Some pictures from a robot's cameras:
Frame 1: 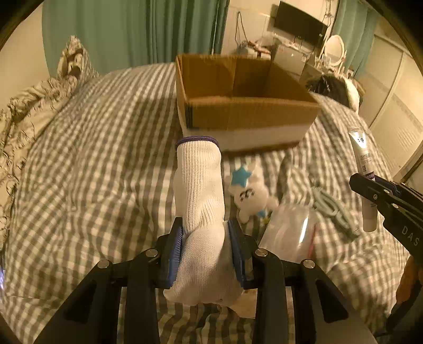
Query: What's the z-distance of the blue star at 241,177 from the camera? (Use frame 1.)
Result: 7.9 inches
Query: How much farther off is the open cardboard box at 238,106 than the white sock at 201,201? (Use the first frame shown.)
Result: 2.4 inches
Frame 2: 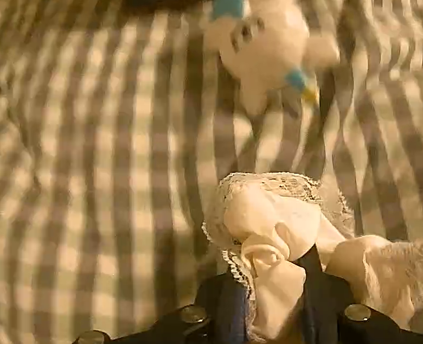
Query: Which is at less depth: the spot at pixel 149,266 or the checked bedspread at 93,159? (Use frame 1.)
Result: The spot at pixel 149,266
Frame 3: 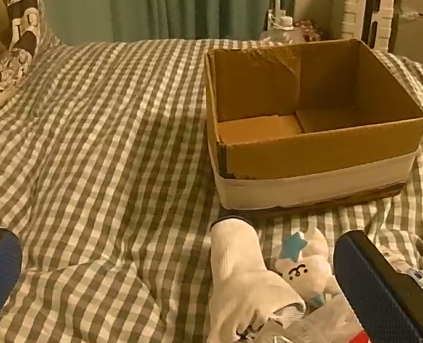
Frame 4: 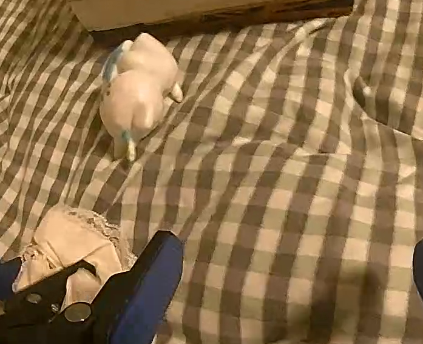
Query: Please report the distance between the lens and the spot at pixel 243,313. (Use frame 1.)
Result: 5.1 inches
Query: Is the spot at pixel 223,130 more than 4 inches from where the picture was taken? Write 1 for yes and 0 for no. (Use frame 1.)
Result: 1
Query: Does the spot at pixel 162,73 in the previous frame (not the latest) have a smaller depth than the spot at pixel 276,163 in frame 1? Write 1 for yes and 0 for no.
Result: 0
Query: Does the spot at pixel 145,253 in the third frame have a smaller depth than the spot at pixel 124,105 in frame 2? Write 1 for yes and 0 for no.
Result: 0
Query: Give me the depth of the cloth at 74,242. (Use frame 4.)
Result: 7.7 inches
